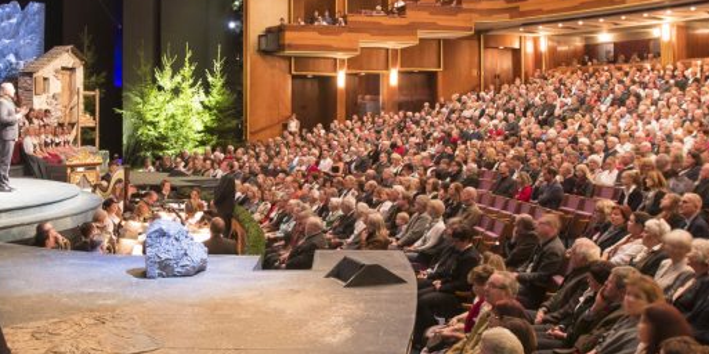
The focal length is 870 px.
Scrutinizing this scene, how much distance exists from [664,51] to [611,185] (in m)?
12.8

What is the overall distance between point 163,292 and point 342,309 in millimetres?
1054

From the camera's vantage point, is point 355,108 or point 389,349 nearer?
point 389,349

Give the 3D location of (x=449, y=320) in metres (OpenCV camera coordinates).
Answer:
(0.64, 0.97, 5.90)

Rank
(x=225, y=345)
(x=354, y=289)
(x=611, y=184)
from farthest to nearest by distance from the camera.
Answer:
(x=611, y=184) → (x=354, y=289) → (x=225, y=345)

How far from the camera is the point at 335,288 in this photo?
5063 millimetres

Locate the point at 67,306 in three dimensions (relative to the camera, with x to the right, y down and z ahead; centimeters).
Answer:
(-148, 67, 438)

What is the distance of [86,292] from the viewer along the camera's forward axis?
4744 mm

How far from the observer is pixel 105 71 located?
1959 cm

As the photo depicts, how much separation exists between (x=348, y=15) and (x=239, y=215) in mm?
9347

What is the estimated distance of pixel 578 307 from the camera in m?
4.80

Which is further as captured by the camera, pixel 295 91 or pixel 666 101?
pixel 295 91

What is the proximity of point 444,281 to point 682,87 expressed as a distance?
10346mm

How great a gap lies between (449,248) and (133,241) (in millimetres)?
3387

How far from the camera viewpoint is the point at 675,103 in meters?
13.4

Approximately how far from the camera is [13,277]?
511 centimetres

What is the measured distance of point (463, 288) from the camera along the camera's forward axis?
6.09 m

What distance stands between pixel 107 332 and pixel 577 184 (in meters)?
6.25

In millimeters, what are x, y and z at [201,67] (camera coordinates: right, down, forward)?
(-3636, -2577, 20327)

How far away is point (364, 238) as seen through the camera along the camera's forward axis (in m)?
7.42

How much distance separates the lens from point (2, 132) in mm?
9358

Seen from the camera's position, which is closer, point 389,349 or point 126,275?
point 389,349

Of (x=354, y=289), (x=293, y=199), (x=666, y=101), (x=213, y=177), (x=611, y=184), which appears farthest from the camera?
(x=213, y=177)
